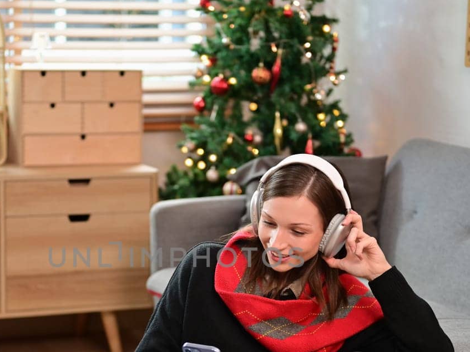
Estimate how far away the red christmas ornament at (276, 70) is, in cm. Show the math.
Edges: (277, 50), (274, 89)
Physical size ≈ 14.3 cm
Size in pixels = sqrt((277 - 274)^2 + (89 - 50)^2) = 39 px
Focal length ≈ 1030 px
Distance = focal length * physical size / size in pixels = 1030 * 14.3 / 39 = 377.7 cm
